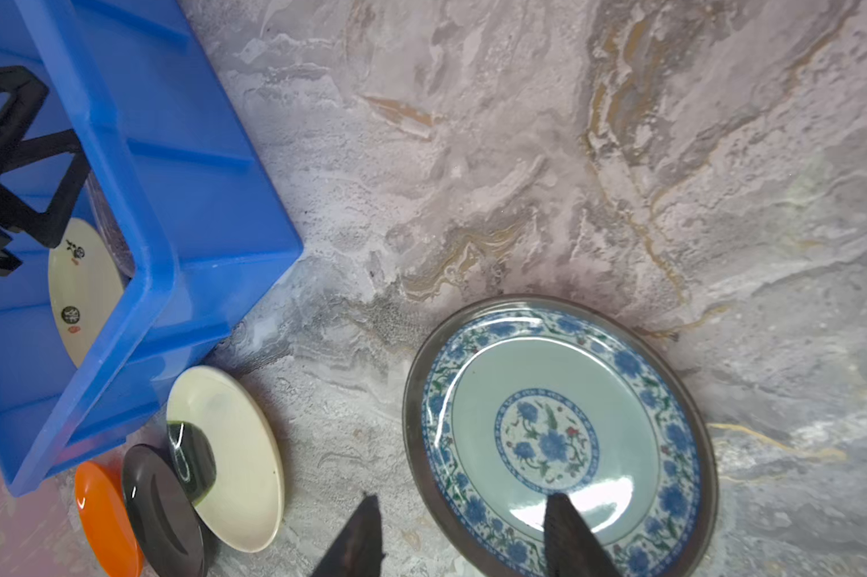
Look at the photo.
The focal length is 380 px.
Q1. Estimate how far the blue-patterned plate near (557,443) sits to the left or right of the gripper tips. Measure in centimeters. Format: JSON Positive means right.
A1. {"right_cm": 5.0}

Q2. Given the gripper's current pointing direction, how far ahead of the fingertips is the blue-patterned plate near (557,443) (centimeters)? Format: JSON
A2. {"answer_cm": 8.4}

